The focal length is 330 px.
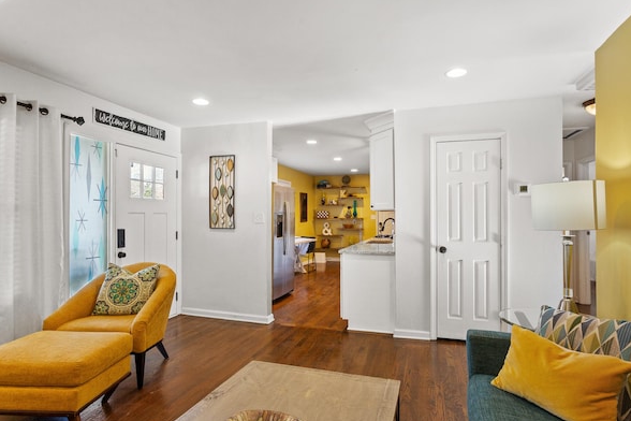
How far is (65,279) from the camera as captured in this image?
2.91 m

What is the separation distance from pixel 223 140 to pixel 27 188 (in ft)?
6.83

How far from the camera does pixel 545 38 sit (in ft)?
7.03

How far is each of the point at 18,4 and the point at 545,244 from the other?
4.26 m

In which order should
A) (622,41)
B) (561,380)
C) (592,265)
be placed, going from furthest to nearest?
(592,265) > (622,41) > (561,380)

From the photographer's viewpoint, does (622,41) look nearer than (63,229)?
Yes

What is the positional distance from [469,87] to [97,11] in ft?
9.10

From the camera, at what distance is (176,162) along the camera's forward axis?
4364 mm

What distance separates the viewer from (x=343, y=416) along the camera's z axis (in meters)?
1.34

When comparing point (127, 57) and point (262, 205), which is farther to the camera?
point (262, 205)

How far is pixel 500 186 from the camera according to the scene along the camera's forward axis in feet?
10.6

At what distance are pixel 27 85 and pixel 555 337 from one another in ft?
13.1

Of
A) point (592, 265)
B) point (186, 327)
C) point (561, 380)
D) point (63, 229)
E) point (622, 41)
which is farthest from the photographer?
point (592, 265)

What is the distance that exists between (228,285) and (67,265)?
170 cm

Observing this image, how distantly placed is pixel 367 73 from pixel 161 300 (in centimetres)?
244

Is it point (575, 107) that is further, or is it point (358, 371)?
point (575, 107)

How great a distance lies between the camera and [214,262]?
4271 millimetres

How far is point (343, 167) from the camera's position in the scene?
7.75 metres

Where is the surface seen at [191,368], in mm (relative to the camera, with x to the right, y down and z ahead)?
(-1029, 1319, 2788)

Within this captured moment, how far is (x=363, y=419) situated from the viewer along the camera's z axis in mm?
1323

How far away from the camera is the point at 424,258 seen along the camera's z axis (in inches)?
136

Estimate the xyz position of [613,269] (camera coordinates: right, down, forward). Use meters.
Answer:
(1.85, 0.36, 2.01)

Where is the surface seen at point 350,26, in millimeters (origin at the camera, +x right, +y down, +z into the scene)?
(214, -1117, 2042)
